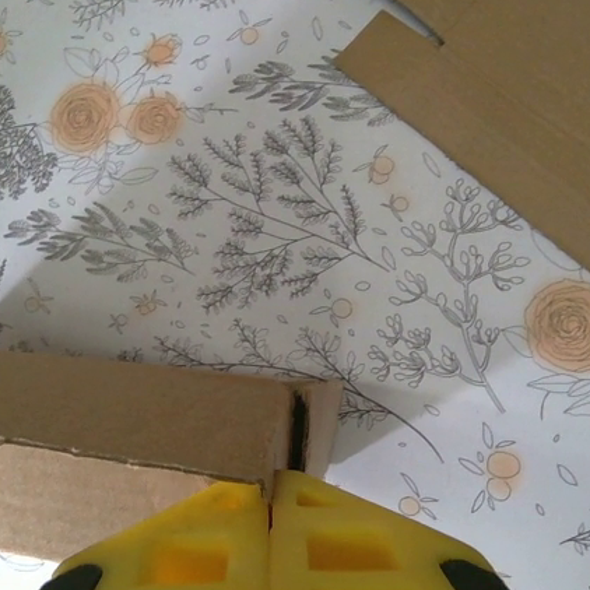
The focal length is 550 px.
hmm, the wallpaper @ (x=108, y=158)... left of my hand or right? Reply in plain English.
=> To reach the wallpaper @ (x=108, y=158), the hand has to go left.
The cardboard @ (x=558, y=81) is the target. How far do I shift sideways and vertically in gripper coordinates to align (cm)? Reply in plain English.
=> Aligning the claw with the cardboard @ (x=558, y=81) in the end effector's frame takes 13.0 cm to the right and 5.6 cm up.
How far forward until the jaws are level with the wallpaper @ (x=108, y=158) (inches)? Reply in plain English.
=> In the pointing direction, the distance still to close between the jaws and the wallpaper @ (x=108, y=158) is 8.7 in.
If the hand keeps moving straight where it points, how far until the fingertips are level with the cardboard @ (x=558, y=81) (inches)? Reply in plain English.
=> The forward offset of the cardboard @ (x=558, y=81) from the gripper's fingertips along the tool axis is 7.2 in.
